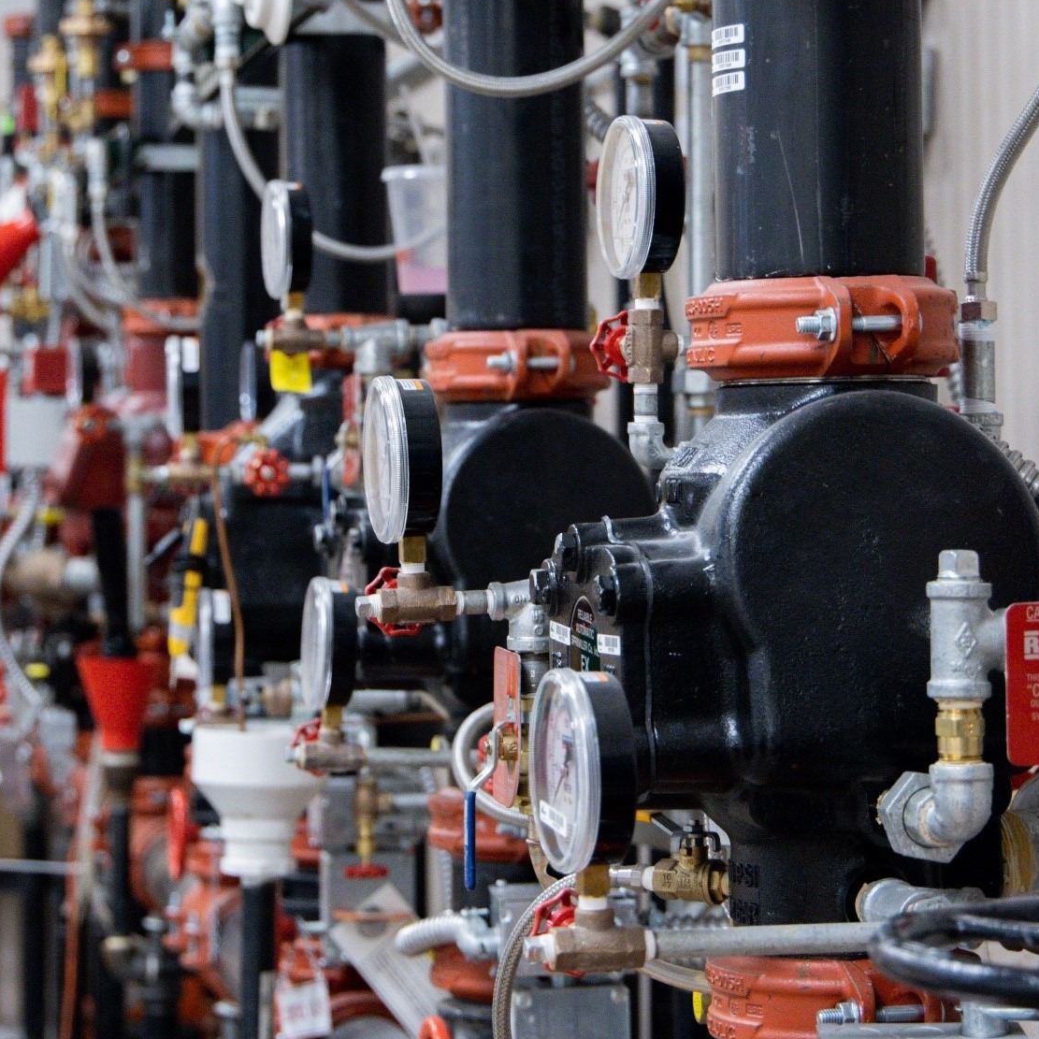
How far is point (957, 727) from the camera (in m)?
1.427
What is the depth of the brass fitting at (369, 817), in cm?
307.6
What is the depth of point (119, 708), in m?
4.723
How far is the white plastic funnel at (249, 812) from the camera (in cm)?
324.0
